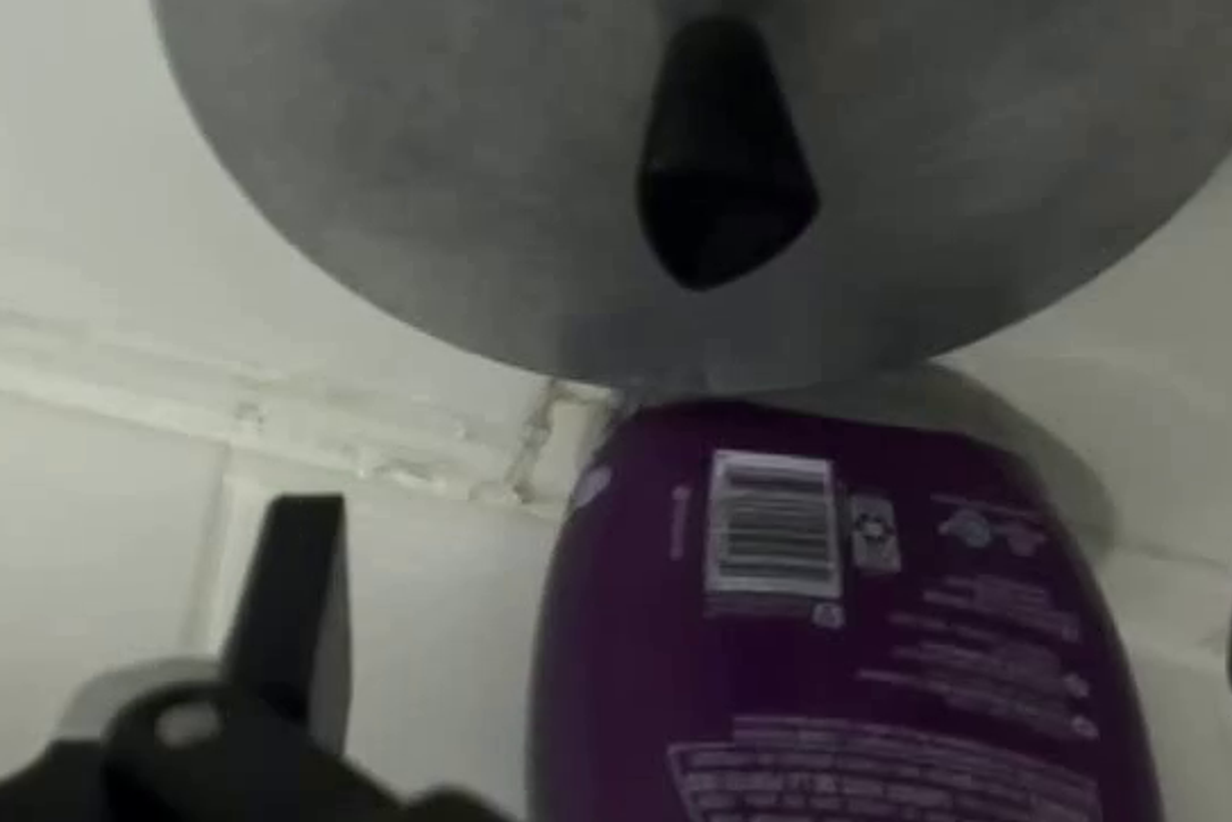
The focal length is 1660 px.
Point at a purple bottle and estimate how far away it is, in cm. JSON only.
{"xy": [838, 730], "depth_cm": 25.1}
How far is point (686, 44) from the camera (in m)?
0.219
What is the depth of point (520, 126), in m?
0.241
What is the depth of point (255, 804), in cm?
10.5
